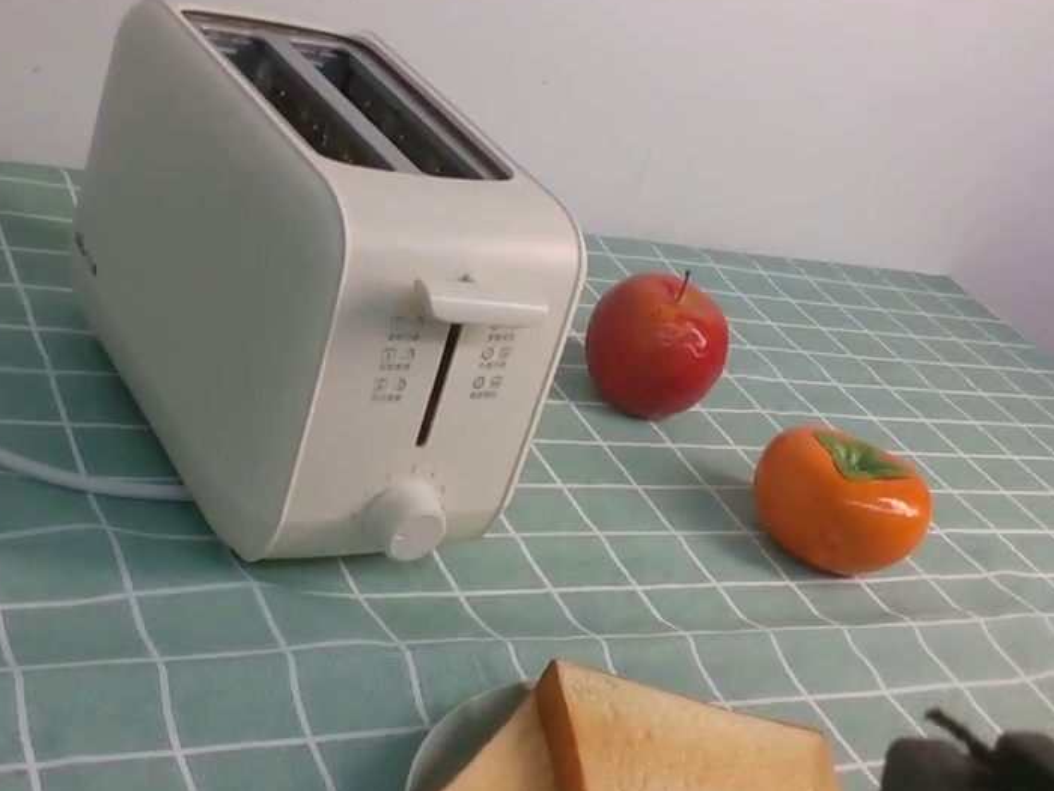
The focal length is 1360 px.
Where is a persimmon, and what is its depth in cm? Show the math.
Pixel: (837, 493)
Opposite edges: (758, 463), (918, 543)
Apparent size = √((918 - 758)² + (543 - 463)²) = 179 px
Physical size ≈ 8.4 cm
Depth = focal length × physical size / apparent size = 1360 × 8.4 / 179 = 63.8 cm
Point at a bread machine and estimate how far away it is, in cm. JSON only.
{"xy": [330, 259], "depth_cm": 45.4}
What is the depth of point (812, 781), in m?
0.468
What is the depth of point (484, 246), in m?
0.485
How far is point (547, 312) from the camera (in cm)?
50.2
